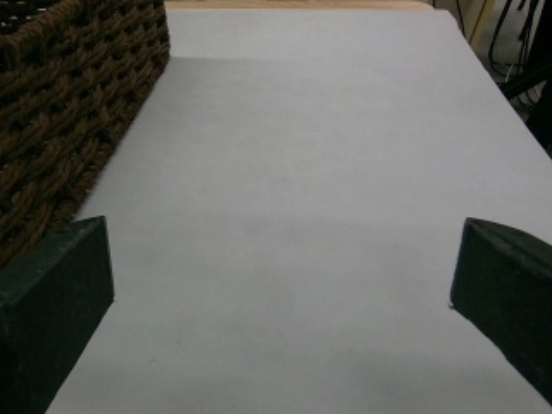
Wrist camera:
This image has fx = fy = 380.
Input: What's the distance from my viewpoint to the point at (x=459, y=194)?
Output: about 23.4 centimetres
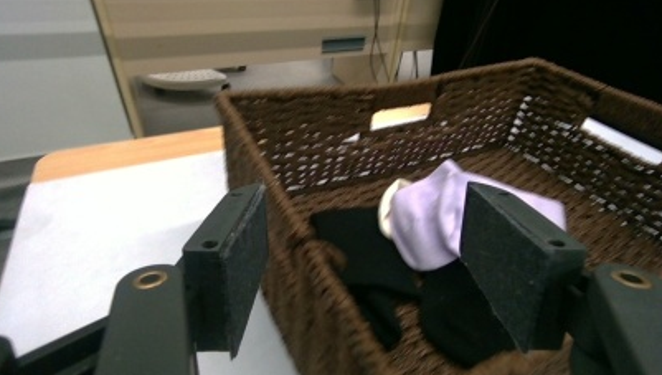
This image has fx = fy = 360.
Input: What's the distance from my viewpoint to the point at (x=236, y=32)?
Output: about 141.6 centimetres
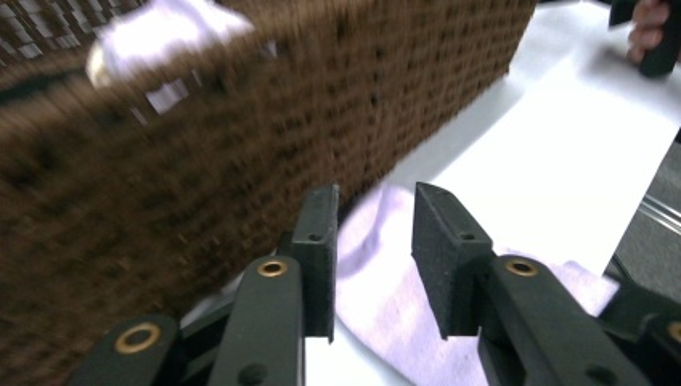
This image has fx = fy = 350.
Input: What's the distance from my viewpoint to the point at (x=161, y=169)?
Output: about 10.2 centimetres
